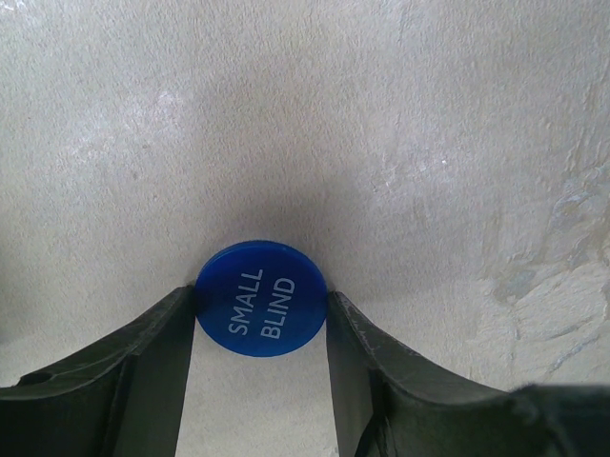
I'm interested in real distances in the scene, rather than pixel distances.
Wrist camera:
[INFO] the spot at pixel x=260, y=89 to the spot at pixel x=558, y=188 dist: 101 mm
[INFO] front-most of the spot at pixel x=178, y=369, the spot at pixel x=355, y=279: the spot at pixel x=178, y=369
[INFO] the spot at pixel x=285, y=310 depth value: 144 mm
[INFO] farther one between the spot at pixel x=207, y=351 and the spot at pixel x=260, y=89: the spot at pixel x=207, y=351
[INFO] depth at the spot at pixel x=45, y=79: 116 mm
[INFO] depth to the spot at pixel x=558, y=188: 138 mm
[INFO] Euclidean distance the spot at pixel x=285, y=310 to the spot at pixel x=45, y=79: 105 mm
